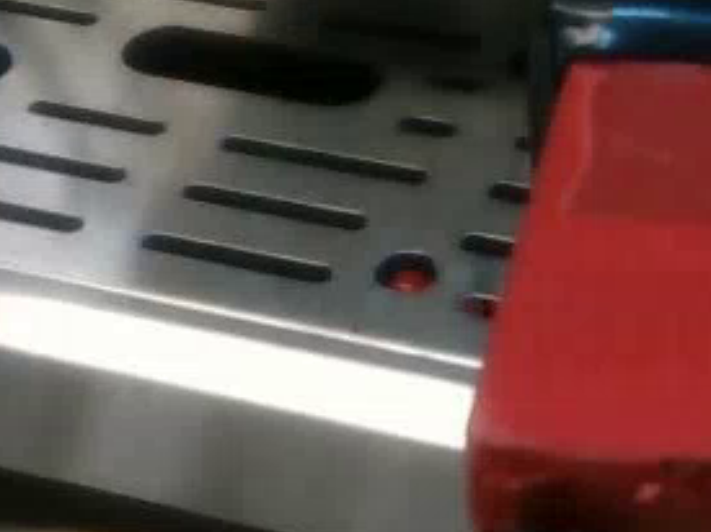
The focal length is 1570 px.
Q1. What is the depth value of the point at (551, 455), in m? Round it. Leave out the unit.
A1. 0.11

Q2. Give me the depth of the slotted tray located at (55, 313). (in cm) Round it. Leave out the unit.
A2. 28

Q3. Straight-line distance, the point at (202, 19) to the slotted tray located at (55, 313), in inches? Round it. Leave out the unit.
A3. 4

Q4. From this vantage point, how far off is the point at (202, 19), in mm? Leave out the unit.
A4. 349

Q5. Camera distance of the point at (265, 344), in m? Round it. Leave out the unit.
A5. 0.27

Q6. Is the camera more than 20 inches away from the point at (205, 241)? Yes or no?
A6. no

